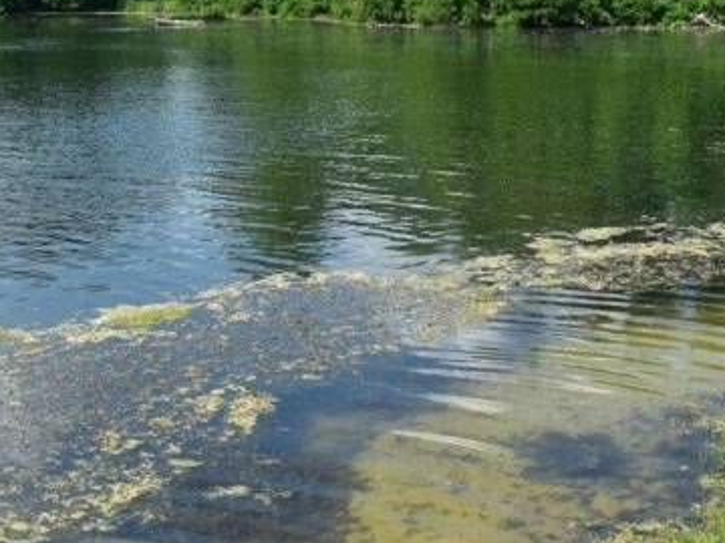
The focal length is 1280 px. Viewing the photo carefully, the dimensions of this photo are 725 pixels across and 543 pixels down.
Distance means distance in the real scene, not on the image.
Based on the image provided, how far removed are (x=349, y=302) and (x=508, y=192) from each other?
28.4 feet

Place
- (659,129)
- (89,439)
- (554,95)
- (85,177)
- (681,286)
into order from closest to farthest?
(89,439) < (681,286) < (85,177) < (659,129) < (554,95)

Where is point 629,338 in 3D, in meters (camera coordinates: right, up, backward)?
(3.11, -0.78, -14.82)

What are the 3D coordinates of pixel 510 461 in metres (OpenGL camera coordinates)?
(1.29, -1.64, -11.15)

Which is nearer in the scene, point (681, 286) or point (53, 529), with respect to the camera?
point (53, 529)

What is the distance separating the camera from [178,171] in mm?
27613

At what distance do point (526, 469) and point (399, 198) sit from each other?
44.4ft

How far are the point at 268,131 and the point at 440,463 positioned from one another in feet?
77.4

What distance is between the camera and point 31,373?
13.9 meters

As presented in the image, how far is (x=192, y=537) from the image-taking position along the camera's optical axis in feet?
32.6

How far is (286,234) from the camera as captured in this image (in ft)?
69.3

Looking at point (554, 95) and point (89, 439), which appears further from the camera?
point (554, 95)

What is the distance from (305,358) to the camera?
14.3 metres

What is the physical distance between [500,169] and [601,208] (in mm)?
4501

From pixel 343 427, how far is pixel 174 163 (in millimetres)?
17464

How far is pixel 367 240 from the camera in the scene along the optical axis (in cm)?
2053

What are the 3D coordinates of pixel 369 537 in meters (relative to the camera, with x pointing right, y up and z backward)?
(0.06, -2.01, -9.80)

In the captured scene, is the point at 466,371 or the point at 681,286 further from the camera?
the point at 681,286

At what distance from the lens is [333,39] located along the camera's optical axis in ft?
251

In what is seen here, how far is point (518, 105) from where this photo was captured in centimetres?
3932

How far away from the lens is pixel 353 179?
26198 millimetres

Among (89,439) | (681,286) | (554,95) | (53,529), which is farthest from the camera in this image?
(554,95)

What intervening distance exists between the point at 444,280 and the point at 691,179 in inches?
395
